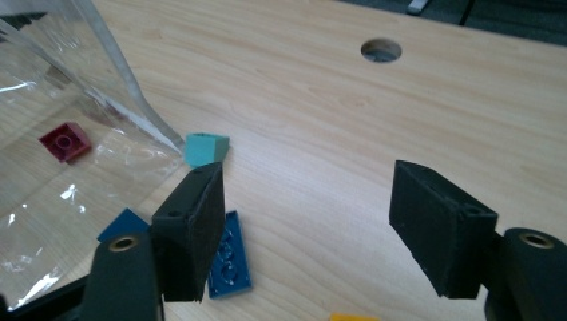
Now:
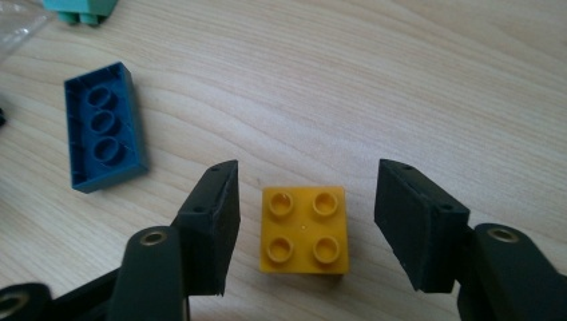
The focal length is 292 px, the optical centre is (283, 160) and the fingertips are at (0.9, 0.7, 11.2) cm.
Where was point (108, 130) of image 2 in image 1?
[228, 257]
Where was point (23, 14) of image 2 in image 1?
[165, 158]
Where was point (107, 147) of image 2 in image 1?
[227, 270]
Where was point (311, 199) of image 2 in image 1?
out of view
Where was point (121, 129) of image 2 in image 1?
[234, 256]
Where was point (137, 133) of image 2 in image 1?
[245, 260]
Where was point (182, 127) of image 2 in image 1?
[272, 257]
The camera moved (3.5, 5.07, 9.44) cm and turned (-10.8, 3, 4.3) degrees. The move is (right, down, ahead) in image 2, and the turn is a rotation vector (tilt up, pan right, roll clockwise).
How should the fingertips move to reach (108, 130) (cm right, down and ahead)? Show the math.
Match in image 1: (228, 257)
Lens distortion: small
Corrected for the turn = (228, 257) rotated by (10.8, -3, -4.3) degrees = (220, 204)
Parallax in x = 220 - 108 = 112 px
Pixels from centre = 220 - 283 = -63 px
Depth = (focal length · move right - pixels from centre · move ahead) / parallax = (292 · 3.5 - (-63) · 9.44) / 112 = (1022 - (-594.72)) / 112 = 1616.72 / 112 = 14.4 cm
Right of the camera = (x - centre x) · depth / focal length = (108 - 283) · 14.4 / 292 = -8.6 cm
Down from the camera = (y - centre y) · depth / focal length = (130 - 160) · 14.4 / 292 = -1.5 cm
From the fingertips = (right, down, depth) - fingertips = (-8.6, -1.5, 14.4) - (0.9, 0.7, 11.2) = (-9.5, -2.2, 3.2) cm
Would the fingertips close on that exact spot? no
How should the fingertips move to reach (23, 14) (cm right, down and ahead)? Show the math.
Match in image 1: (165, 158)
Lens distortion: small
Corrected for the turn = (165, 158) rotated by (10.8, -3, -4.3) degrees = (143, 111)
Parallax in x = 143 - 23 = 120 px
Pixels from centre = 143 - 283 = -140 px
Depth = (focal length · move right - pixels from centre · move ahead) / parallax = (292 · 3.5 - (-140) · 9.44) / 120 = (1022 - (-1321.6)) / 120 = 2343.6 / 120 = 19.5 cm
Right of the camera ≈ -17.5 cm
Down from the camera ≈ -9.9 cm
From the fingertips = (right, down, depth) - fingertips = (-17.5, -9.9, 19.5) - (0.9, 0.7, 11.2) = (-18.4, -10.6, 8.3) cm
Would the fingertips close on that exact spot? no
